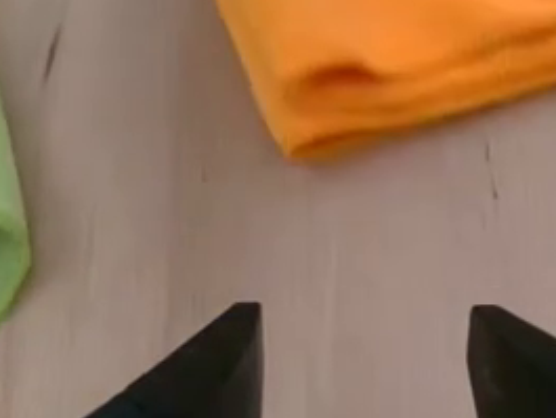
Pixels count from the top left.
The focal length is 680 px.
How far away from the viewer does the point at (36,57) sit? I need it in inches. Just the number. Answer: 10.5
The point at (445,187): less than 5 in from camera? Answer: no
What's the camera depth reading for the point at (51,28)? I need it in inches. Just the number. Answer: 10.7
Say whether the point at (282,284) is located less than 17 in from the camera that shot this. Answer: yes
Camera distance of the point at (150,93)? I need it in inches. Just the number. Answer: 10.2
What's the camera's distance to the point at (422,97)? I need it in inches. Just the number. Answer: 9.4
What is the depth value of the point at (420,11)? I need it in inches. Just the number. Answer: 9.9
